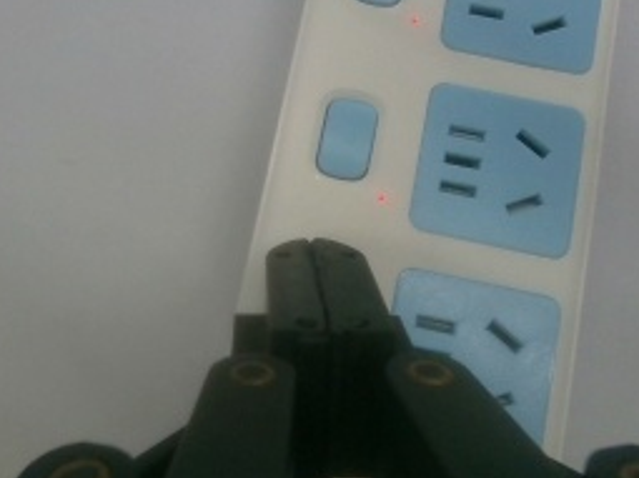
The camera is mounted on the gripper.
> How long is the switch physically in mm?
19mm
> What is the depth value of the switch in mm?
122mm
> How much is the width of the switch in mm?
11mm
